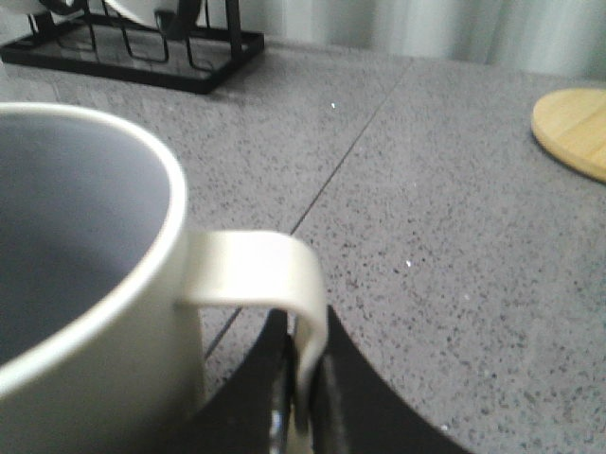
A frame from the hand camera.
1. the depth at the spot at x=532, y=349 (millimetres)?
192 mm.
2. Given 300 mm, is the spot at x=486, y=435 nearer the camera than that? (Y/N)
Y.
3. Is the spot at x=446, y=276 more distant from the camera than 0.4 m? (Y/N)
N.
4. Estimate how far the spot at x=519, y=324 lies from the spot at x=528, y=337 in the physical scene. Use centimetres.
0.7 cm.
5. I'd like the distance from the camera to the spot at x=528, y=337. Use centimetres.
19.7 cm.
